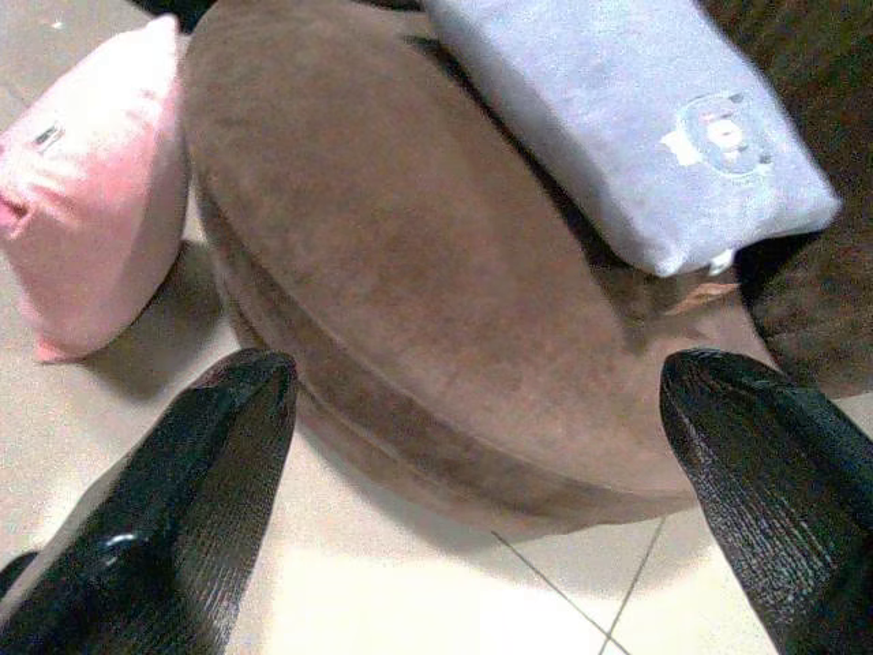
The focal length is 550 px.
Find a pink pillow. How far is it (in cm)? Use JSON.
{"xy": [96, 190], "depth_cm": 49.5}
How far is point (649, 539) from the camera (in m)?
0.777
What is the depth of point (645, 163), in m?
0.393
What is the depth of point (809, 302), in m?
0.508
